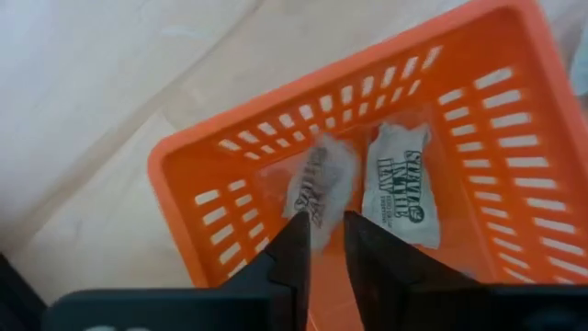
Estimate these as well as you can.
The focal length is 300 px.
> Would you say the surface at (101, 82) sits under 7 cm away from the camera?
No
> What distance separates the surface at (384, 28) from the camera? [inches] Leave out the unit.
5.3
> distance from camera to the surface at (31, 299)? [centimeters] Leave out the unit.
15.6
